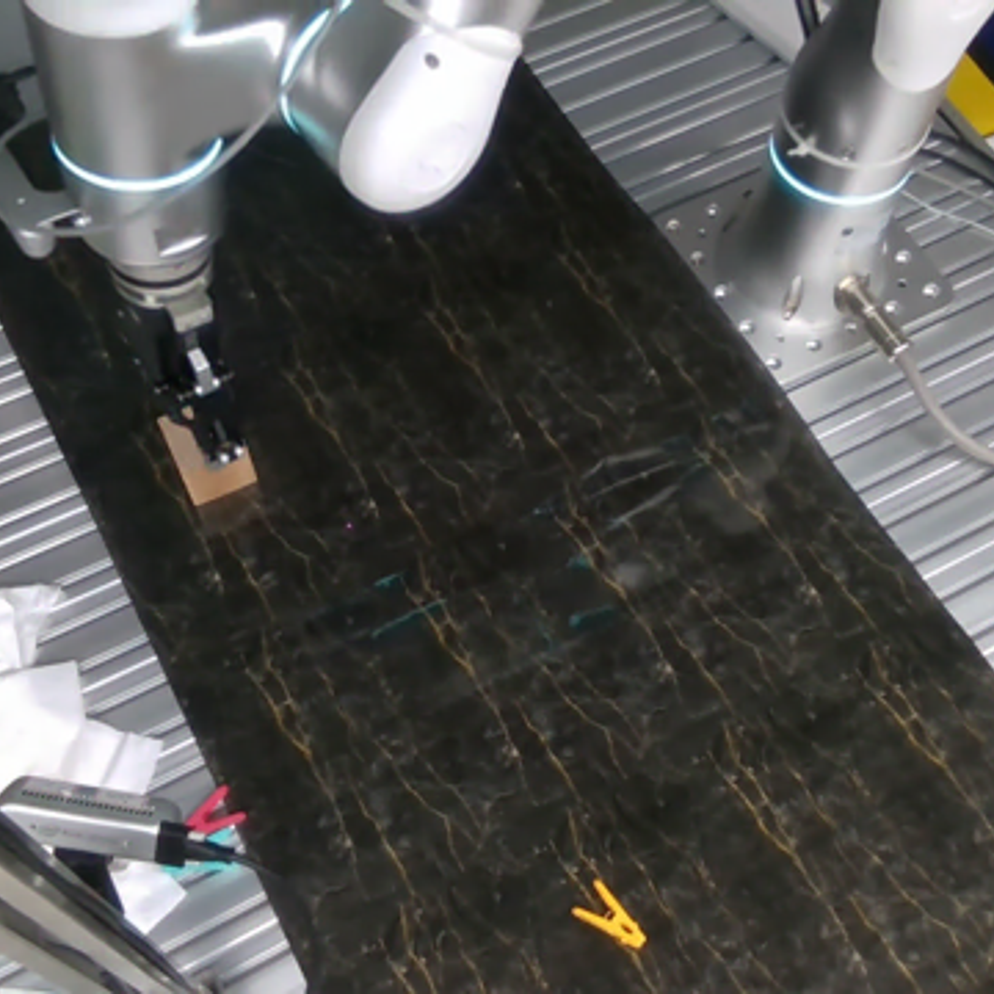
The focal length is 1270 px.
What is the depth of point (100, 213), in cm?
77.7
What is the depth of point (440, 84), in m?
0.68
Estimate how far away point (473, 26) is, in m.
0.67
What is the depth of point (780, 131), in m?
1.08
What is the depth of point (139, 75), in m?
0.69
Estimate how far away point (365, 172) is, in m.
0.70
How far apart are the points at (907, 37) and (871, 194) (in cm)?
18.1
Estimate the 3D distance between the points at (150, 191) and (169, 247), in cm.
5.0
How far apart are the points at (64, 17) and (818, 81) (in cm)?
58.7
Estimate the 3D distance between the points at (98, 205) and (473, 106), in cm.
24.2
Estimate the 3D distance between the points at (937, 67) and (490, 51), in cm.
43.4
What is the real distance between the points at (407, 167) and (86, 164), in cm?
19.3
